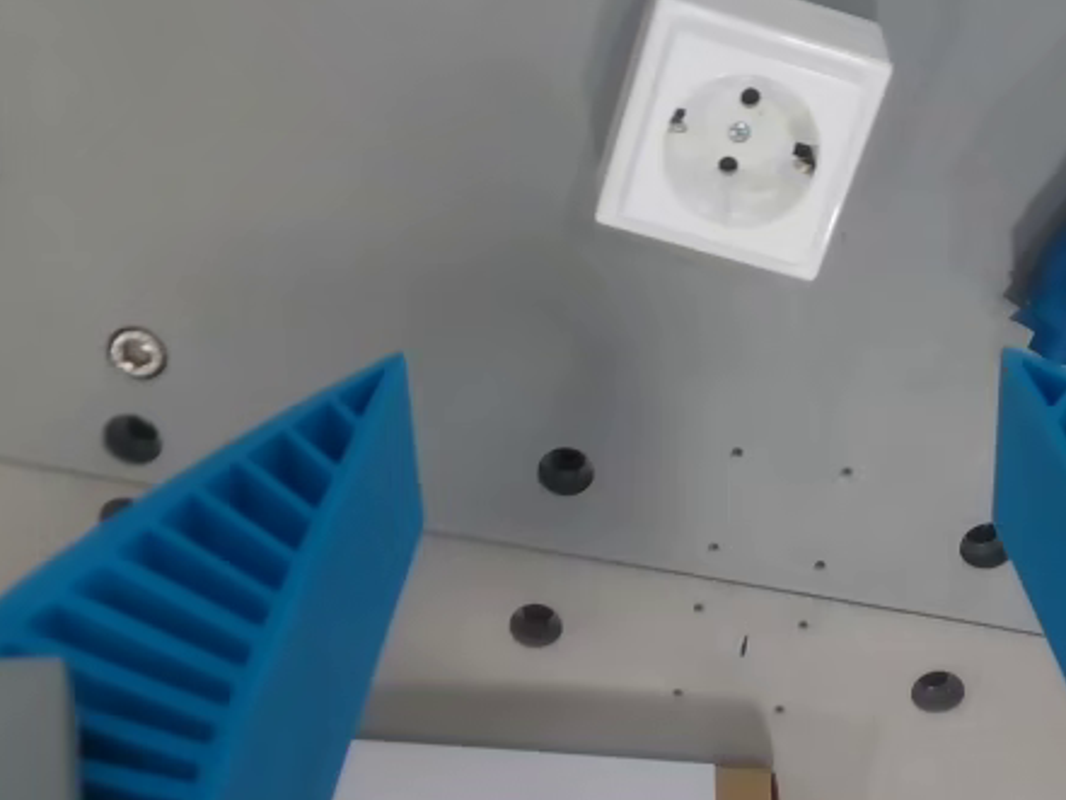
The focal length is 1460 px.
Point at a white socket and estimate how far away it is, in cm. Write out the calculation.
Position in the image: (755, 88)
Edge pixels: (626, 88), (858, 156)
Size in the image = √((858 − 626)² + (156 − 88)²) = 242 px
Physical size ≈ 6.1 cm
Depth = focal length × physical size / size in the image = 1460 × 6.1 / 242 = 36.8 cm
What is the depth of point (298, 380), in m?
0.455
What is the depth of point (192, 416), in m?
0.460
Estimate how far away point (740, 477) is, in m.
0.469
